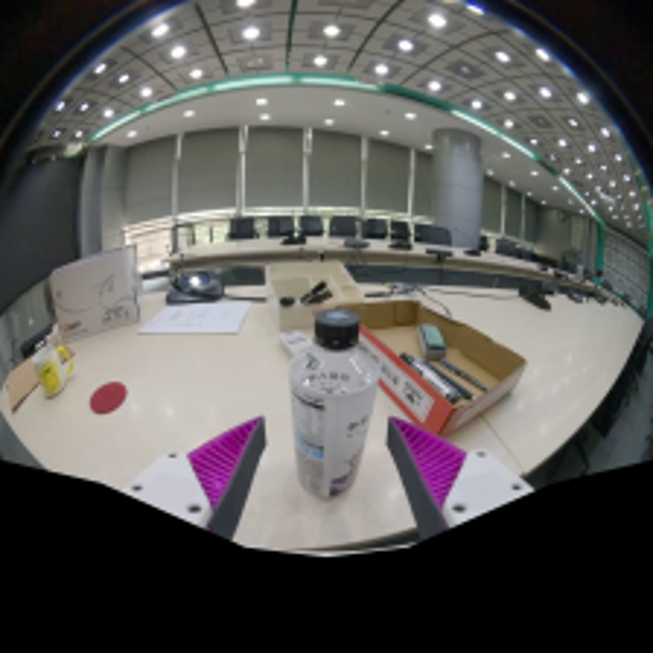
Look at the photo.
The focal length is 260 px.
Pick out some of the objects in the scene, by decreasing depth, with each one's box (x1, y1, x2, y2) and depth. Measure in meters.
1. black office chair: [391, 222, 411, 239]; 5.563 m
2. black office chair: [361, 219, 388, 239]; 5.048 m
3. black office chair: [300, 216, 324, 236]; 4.833 m
4. black office chair: [329, 216, 359, 236]; 4.734 m
5. black office chair: [268, 216, 294, 236]; 4.421 m
6. black office chair: [227, 216, 259, 239]; 4.340 m
7. black office chair: [414, 224, 452, 245]; 3.257 m
8. black office chair: [496, 239, 516, 257]; 3.190 m
9. white box: [265, 262, 364, 332]; 0.664 m
10. white paper sheet: [140, 300, 251, 335]; 0.637 m
11. red cardboard box: [341, 300, 525, 434]; 0.610 m
12. black marker pen: [399, 353, 461, 402]; 0.434 m
13. white bottle: [292, 309, 379, 498]; 0.165 m

